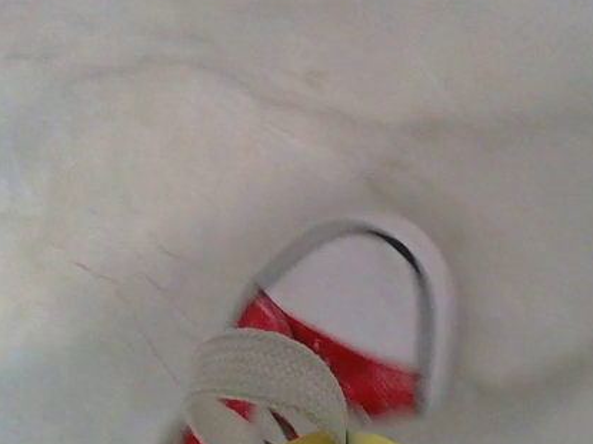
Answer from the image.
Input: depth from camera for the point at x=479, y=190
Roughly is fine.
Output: Maybe 0.24 m.
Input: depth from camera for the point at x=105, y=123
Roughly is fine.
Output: Maybe 0.31 m.
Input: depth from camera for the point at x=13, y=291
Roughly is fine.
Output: Maybe 0.30 m.
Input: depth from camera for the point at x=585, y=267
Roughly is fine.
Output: Maybe 0.22 m.
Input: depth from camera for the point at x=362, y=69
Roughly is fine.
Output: Maybe 0.27 m.
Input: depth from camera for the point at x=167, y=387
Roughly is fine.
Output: Maybe 0.27 m.
